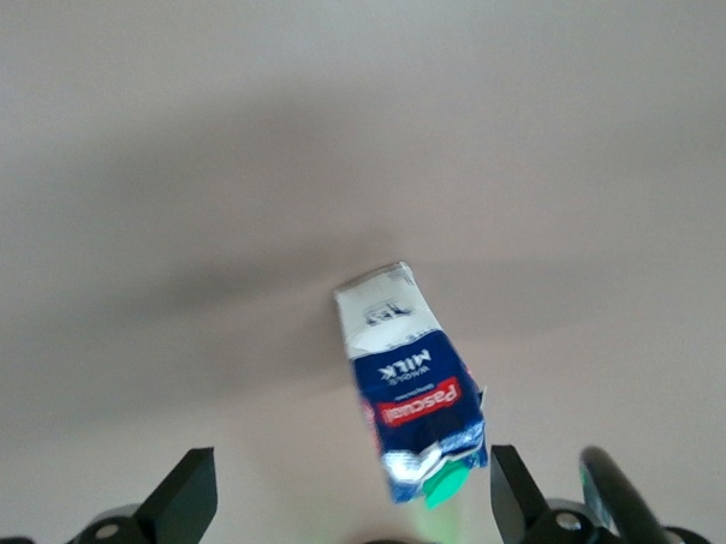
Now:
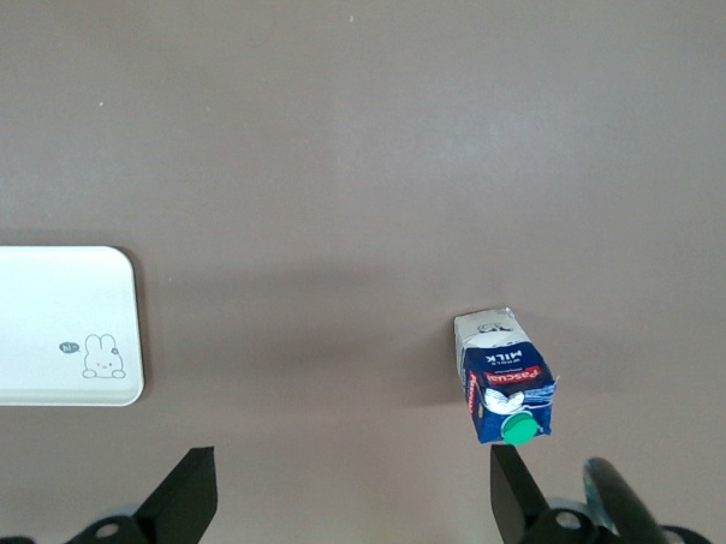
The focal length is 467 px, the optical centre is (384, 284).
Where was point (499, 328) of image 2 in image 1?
[394, 311]
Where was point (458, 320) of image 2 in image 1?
[340, 298]
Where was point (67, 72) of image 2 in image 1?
out of view
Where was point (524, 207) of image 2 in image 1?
[401, 121]
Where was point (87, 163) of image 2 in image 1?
out of view
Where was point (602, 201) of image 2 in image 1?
[513, 91]
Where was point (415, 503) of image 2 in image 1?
[342, 488]
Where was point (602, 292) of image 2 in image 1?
[526, 219]
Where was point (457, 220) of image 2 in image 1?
[307, 158]
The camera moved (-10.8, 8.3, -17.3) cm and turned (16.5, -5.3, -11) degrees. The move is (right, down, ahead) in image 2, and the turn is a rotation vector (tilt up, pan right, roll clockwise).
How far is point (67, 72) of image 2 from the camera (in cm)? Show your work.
Same point in image 1: out of view, so can't triangulate
Depth ≈ 56.6 cm
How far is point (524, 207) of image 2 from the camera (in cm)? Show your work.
Same point in image 1: (401, 121)
Lens distortion: small
Without the rotation = (401, 121) rotated by (-16.5, 5.3, 11) degrees = (459, 270)
Disparity in x = 459 - 524 = -65 px
Pixels from centre = 459 - 384 = 75 px
Depth = (focal length · move right - pixels from centre · move ahead) / disparity = (467 · (-10.8) - 75 · (-17.3)) / (-65) = (-5043.6 - (-1297.5)) / (-65) = -3746.1 / (-65) = 57.6 cm
